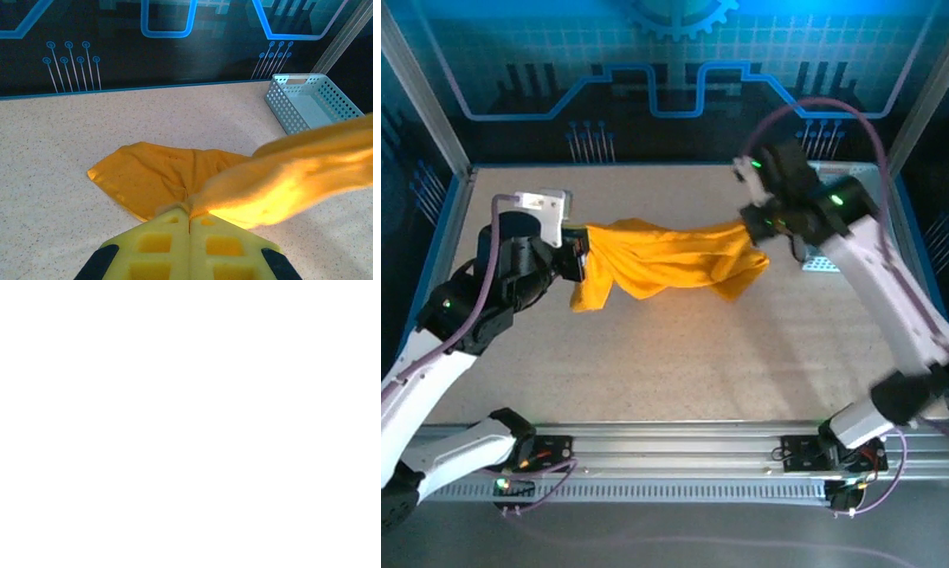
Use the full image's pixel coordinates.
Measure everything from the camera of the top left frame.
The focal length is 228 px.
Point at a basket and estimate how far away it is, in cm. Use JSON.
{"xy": [308, 99], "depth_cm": 76.3}
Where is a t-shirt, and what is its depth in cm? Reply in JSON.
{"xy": [164, 175], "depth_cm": 48.9}
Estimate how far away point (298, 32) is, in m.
0.695
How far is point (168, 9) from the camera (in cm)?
52.6
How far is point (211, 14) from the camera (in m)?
0.567
